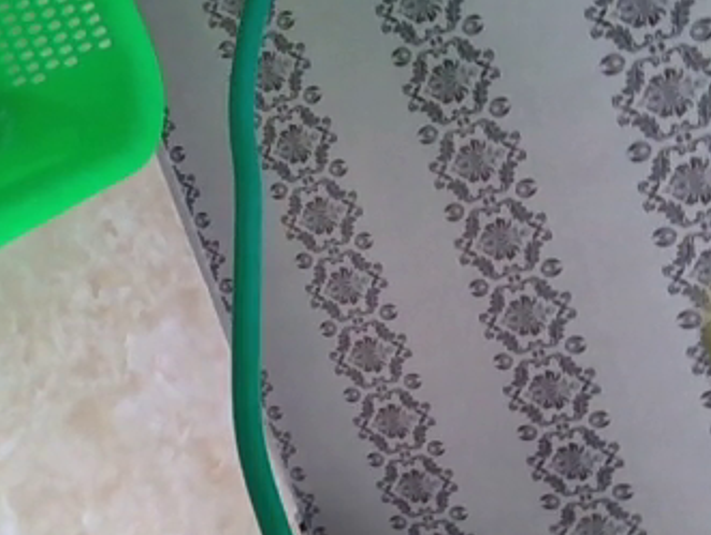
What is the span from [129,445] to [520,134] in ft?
1.12

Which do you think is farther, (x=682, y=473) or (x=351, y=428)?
(x=351, y=428)

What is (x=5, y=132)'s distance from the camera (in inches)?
19.24

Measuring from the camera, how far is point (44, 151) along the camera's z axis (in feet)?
1.54

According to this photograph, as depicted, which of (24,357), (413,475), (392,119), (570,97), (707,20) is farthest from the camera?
(413,475)

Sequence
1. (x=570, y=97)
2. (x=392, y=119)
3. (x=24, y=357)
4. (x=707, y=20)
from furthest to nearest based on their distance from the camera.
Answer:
(x=392, y=119), (x=570, y=97), (x=707, y=20), (x=24, y=357)

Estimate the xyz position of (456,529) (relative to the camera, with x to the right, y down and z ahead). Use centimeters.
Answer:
(8.4, 21.9, 69.8)

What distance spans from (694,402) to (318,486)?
1.036 ft

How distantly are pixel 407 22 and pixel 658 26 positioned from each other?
0.17m

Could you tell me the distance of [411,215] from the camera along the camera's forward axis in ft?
2.15

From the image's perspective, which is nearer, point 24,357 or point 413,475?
point 24,357

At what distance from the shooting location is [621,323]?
0.61m

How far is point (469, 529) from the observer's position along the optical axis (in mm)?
694

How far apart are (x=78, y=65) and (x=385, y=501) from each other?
1.422ft

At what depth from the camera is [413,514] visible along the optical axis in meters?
0.71

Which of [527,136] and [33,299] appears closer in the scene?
[33,299]

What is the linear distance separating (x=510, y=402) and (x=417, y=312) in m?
0.10

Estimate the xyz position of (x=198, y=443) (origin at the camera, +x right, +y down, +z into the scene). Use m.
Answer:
(-0.110, 0.124, 0.581)

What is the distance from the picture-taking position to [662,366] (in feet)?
1.99

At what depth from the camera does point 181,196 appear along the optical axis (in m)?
0.71

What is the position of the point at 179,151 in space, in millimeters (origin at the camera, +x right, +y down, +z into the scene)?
(-149, -97, 714)

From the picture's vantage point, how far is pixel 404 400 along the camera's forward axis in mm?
690

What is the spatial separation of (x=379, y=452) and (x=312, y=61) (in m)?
0.32
